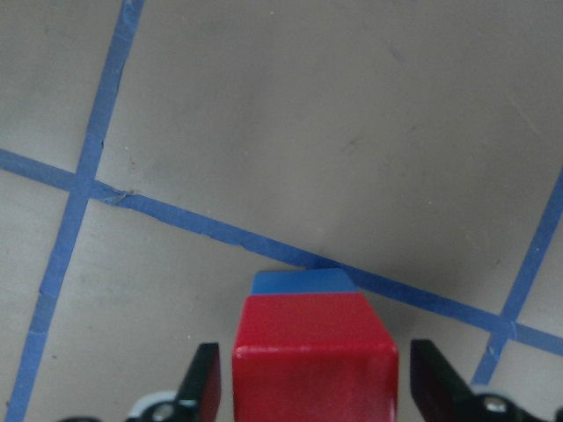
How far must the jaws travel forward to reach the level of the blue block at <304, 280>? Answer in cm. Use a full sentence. Ignoring sideways offset, the blue block at <304, 280> is ahead of the fingertips along the tool axis by 3.9 cm.
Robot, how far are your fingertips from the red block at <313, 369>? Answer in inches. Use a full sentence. The gap between the jaw tips and the red block at <313, 369> is about 1.4 in.
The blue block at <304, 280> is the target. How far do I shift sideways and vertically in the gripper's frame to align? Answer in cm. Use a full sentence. The sideways and vertical offset from the gripper's axis to the blue block at <304, 280> is 0.2 cm left and 2.1 cm up.
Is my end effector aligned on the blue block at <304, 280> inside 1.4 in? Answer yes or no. Yes
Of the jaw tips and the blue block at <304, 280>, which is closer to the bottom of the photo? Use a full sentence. The jaw tips are closer to the bottom edge than the blue block at <304, 280>.
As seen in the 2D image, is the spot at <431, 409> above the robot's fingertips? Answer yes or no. No.
